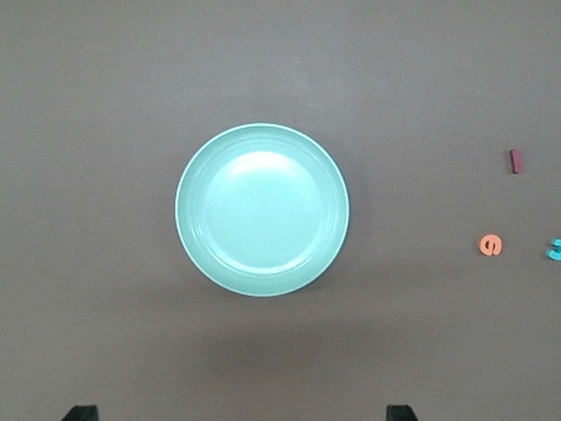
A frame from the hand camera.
the green plate at (262,211) depth value: 22.7 inches
the spot at (366,227) camera depth: 22.8 inches
the spot at (365,409) camera range: 23.4 inches
sensor-to-spot at (502,6) distance: 21.9 inches
